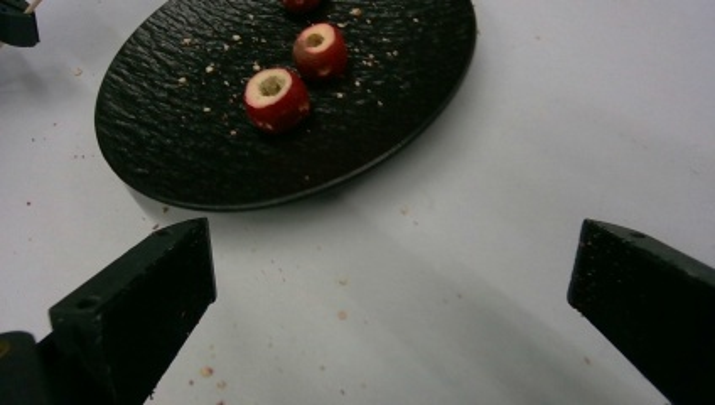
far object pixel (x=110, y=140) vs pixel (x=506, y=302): pixel (x=110, y=140)
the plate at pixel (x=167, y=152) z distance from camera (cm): 17.9
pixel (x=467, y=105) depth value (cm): 18.1
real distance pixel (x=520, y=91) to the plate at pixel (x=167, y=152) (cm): 17.6
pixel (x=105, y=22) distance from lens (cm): 28.9
